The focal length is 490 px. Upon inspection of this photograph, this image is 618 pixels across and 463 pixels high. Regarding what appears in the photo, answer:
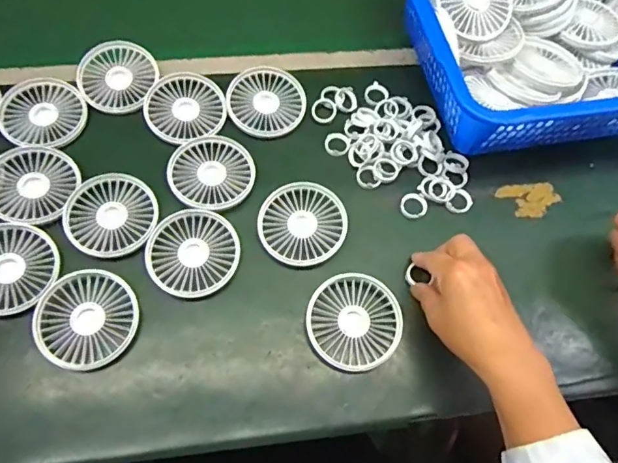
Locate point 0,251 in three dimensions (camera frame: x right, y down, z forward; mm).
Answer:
(-286, 18, 455)

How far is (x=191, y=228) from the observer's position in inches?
18.96

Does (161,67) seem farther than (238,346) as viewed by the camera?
Yes

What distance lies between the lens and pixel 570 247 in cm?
50.9

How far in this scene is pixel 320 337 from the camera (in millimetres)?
448

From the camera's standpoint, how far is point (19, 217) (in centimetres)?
46.8

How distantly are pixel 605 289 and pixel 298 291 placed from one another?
1.022 feet

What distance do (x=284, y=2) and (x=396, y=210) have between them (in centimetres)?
38.0

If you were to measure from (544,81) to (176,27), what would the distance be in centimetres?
48.4

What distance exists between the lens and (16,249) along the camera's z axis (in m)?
0.457

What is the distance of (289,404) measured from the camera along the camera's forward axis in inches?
16.86

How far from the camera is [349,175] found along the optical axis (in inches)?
20.66

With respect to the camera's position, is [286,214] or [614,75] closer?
[286,214]

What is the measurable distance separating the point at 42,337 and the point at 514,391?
0.389 metres

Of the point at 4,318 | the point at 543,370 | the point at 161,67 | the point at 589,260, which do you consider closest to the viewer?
the point at 543,370

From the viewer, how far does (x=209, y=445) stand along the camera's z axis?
41.2cm

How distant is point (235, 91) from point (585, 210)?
39.6 cm

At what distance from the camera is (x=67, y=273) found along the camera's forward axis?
45.0 cm

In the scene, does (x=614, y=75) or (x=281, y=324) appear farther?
(x=614, y=75)

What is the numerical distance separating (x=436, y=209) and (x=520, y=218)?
0.090 m

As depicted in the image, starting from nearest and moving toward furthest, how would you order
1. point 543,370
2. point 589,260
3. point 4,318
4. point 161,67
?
point 543,370 → point 4,318 → point 589,260 → point 161,67

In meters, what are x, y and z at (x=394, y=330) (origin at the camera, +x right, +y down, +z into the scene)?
(0.078, 0.092, 0.454)

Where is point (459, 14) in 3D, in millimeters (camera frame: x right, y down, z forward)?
(159, -230, 527)
